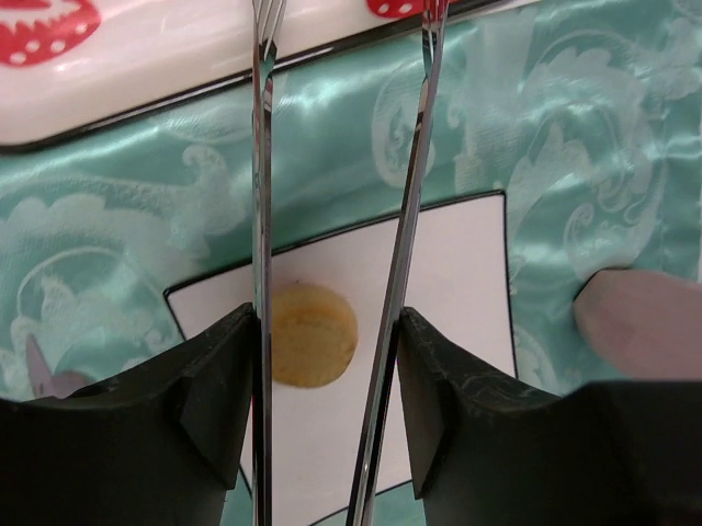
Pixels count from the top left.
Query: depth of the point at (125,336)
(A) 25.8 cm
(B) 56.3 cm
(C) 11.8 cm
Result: (A) 25.8 cm
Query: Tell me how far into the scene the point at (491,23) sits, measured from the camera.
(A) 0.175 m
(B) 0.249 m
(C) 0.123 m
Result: (B) 0.249 m
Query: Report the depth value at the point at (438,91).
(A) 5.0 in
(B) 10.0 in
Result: (B) 10.0 in
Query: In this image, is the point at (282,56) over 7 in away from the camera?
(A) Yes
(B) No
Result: (A) Yes
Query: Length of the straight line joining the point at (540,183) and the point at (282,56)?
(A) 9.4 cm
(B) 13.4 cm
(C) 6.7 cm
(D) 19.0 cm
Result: (D) 19.0 cm
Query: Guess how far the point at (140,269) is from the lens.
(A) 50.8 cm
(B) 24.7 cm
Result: (B) 24.7 cm
